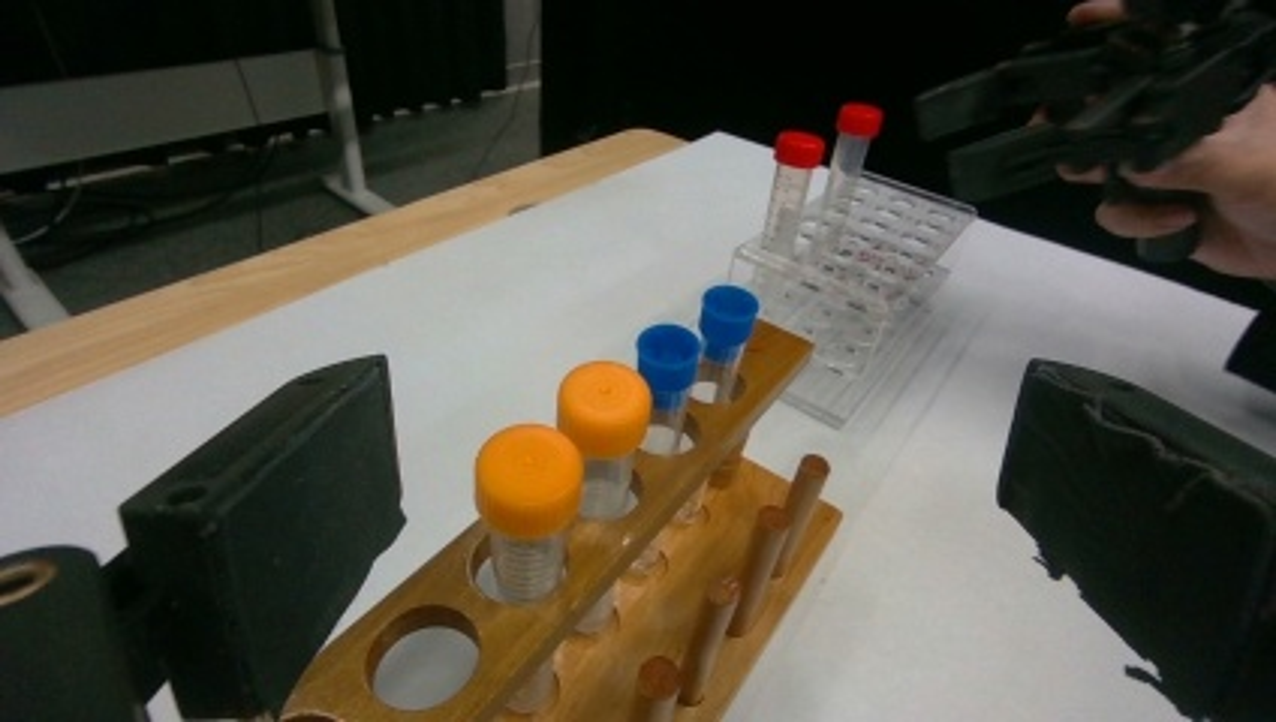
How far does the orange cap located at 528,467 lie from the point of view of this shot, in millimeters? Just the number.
124
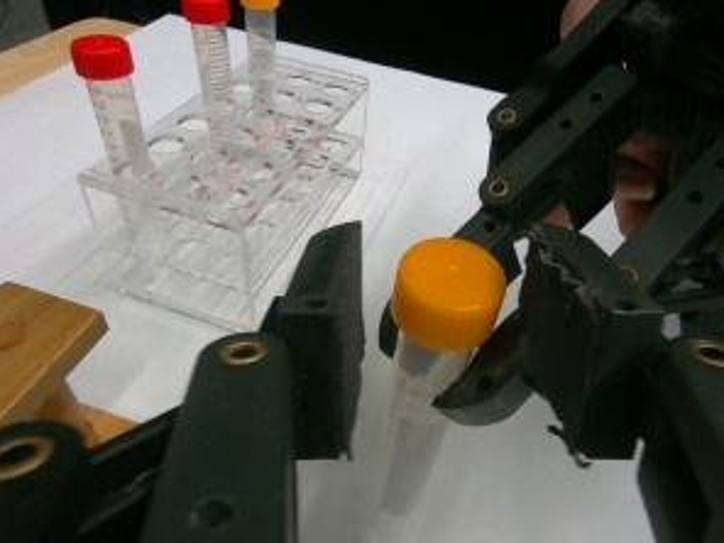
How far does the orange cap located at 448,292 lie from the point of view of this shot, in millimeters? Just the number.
97
